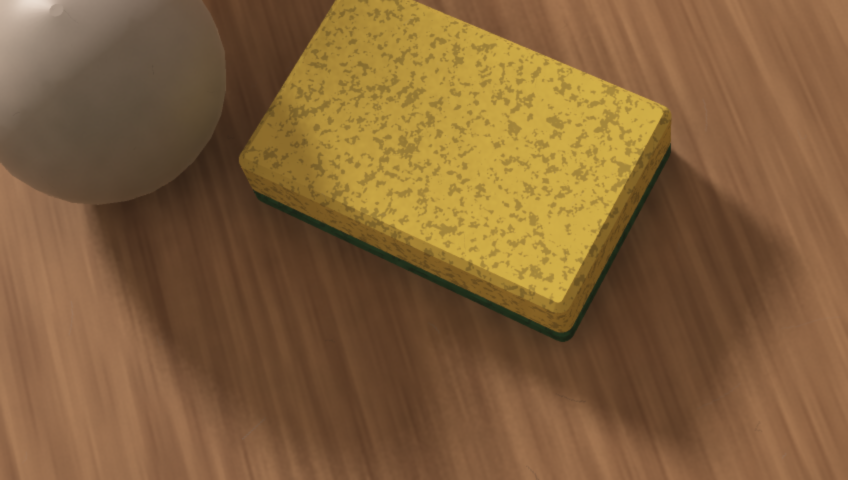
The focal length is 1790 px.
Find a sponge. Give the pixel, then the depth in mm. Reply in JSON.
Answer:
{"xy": [460, 158], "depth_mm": 451}

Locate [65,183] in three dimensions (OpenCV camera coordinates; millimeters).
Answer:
(-89, -14, 445)

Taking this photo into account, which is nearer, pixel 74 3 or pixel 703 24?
pixel 74 3

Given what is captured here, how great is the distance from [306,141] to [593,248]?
0.079 m

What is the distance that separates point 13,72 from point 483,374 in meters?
0.138

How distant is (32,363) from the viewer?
46.9cm

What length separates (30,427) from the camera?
462mm

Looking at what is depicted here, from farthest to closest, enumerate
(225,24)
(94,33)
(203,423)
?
(225,24) → (203,423) → (94,33)

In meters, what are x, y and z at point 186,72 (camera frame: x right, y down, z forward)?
(-0.058, -0.041, 0.441)

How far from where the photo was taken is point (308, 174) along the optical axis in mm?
454

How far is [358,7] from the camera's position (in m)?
0.471

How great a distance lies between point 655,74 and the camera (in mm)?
480

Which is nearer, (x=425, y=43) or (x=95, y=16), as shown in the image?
(x=95, y=16)

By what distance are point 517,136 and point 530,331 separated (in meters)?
0.050

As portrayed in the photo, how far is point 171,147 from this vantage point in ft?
1.462

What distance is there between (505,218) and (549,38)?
68 millimetres

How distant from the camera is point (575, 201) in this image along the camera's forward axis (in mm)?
442

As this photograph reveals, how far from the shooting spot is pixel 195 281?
18.61 inches
